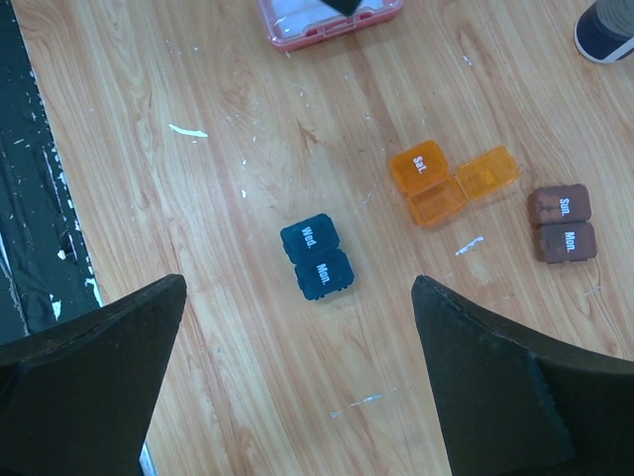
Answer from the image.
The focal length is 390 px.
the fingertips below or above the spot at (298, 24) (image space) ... below
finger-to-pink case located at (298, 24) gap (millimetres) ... 254
